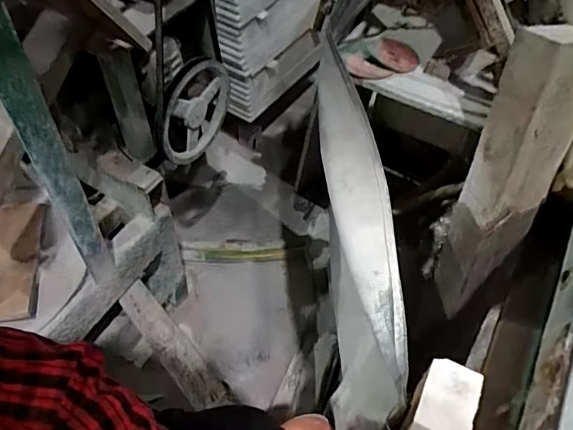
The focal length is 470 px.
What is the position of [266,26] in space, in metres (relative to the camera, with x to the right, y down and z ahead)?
(-0.051, -0.492, 1.233)

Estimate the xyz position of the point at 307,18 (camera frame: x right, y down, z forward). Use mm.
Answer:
(59, -560, 1353)

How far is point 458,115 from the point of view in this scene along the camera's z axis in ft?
2.467

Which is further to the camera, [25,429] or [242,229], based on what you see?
[242,229]

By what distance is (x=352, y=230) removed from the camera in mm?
680

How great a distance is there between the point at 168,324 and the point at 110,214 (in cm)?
25.5

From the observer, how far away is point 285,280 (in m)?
1.300

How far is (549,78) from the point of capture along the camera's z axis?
0.566 m

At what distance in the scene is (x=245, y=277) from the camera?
51.32 inches

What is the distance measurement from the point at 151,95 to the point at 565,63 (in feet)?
2.047

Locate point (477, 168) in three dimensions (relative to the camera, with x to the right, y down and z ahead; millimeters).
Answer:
(282, -68, 710)

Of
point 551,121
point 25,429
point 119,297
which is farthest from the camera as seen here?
point 119,297

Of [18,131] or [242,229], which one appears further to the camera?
[242,229]

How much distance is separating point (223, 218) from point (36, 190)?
609 mm

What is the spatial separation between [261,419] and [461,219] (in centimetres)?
50.0

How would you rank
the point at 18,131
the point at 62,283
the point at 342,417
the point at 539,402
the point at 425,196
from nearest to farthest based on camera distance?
the point at 539,402
the point at 18,131
the point at 342,417
the point at 62,283
the point at 425,196

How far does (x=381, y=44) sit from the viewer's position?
830 millimetres

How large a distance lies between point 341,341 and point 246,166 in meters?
0.804

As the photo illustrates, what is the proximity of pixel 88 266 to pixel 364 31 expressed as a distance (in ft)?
2.094

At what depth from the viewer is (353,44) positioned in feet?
2.740

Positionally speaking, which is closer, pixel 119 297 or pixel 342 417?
pixel 342 417

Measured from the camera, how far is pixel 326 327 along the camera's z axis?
1.178m

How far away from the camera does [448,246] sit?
0.805 metres
